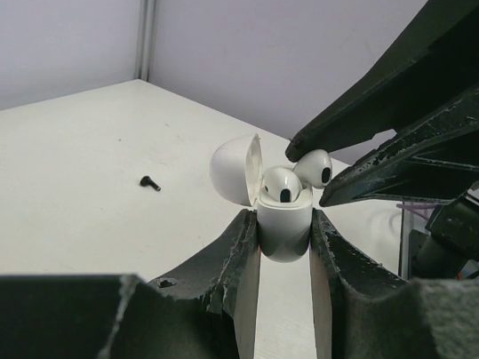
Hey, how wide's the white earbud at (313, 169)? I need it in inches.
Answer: 0.5 in
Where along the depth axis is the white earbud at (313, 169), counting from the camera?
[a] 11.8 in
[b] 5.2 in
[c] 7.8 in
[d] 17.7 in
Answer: b
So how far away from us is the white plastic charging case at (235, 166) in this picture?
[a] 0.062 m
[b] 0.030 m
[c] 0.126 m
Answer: c
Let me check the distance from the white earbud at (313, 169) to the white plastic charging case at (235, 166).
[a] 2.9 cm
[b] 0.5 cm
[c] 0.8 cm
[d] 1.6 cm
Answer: a
